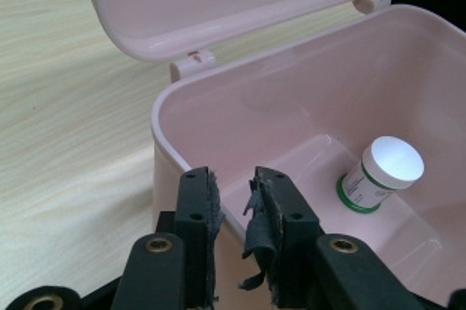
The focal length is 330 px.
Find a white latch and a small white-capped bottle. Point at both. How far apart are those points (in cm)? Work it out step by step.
White latch: at (200, 62), depth ≈ 13.4 cm
Small white-capped bottle: at (388, 168), depth ≈ 23.0 cm
Offset across the image ≈ 13.8 cm
Depth offset = 23.0 − 13.4 = 9.6 cm
Total distance = √(offset across the image² + depth offset²) = √(13.8² + 9.6²) = 16.8 cm
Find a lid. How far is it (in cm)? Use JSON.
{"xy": [158, 29], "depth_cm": 13.8}
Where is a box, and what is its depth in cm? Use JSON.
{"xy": [288, 110], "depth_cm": 22.7}
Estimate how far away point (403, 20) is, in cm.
21.9
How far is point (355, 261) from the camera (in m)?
0.065
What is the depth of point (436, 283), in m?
0.248
